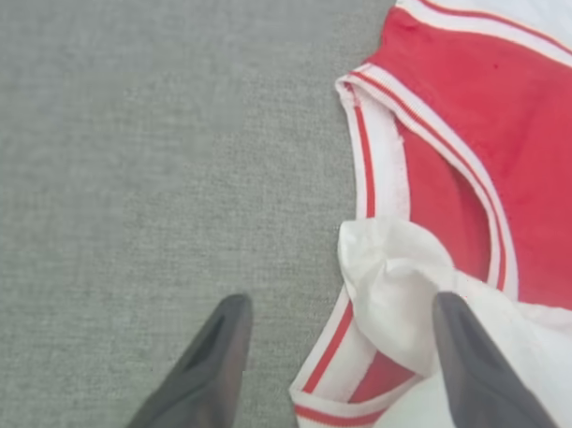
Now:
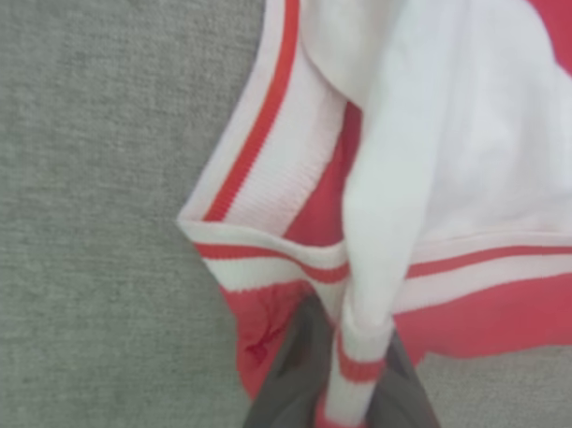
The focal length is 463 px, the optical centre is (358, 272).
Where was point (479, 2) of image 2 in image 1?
moved
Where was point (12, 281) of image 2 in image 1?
out of view
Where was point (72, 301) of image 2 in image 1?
out of view
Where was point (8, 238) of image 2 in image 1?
out of view
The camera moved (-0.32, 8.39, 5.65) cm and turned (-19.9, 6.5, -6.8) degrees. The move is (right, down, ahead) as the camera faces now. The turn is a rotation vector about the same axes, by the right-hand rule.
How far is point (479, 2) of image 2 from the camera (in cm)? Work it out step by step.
In image 1: it moved, so can't triangulate
Depth by eye: about 9.2 cm
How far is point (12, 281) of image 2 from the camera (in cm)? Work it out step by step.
In image 1: out of view, so can't triangulate
Depth by eye: about 10.1 cm
